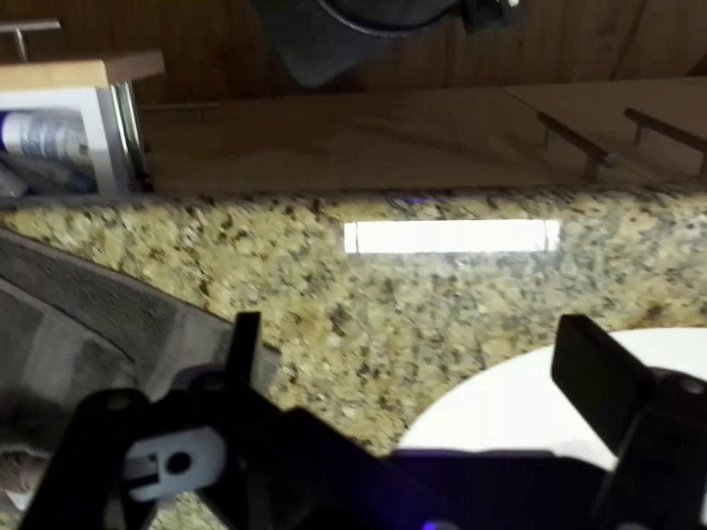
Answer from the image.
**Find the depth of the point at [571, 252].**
39.4 centimeters.

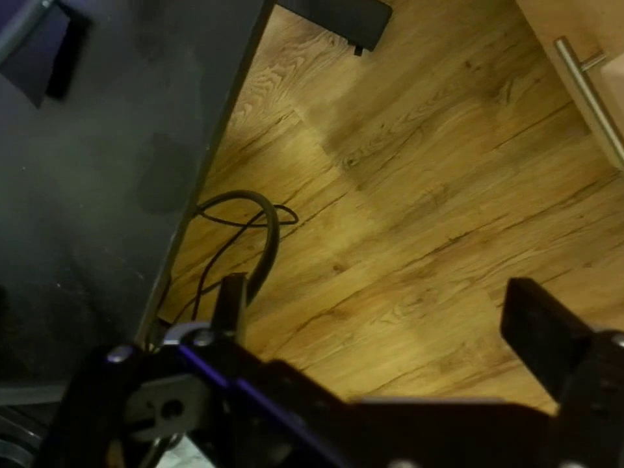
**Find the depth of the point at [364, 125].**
84.8 centimeters.

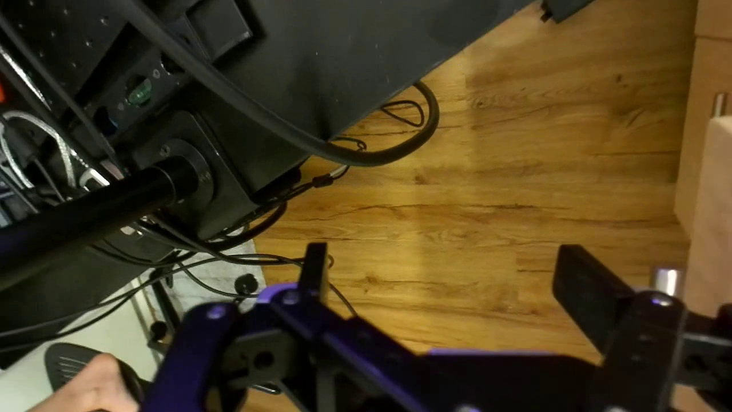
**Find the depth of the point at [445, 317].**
111.8 centimeters.

